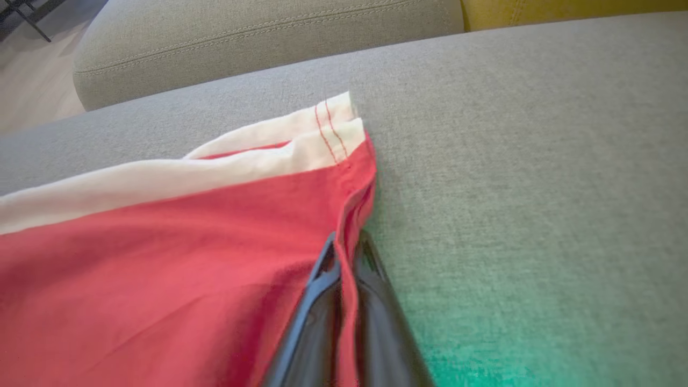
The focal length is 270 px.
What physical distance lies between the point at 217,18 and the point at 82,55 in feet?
0.678

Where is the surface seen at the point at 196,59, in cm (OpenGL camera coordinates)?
(-18.8, 19.9, -33.1)

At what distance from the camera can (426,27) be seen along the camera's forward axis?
305 millimetres

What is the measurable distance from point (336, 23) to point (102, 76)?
1.064 ft

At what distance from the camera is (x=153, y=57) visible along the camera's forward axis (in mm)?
336

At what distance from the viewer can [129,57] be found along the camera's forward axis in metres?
0.341

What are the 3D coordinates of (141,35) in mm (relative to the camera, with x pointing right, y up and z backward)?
(-270, 240, -337)

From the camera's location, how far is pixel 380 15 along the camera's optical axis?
11.77 inches

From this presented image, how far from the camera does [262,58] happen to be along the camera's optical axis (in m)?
0.327

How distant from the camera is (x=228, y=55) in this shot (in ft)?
1.070

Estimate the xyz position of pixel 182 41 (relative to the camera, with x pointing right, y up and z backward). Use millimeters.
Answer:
(-204, 220, -324)

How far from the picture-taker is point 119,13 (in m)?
0.355

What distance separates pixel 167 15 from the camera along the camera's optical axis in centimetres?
32.9

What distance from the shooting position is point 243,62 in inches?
12.99
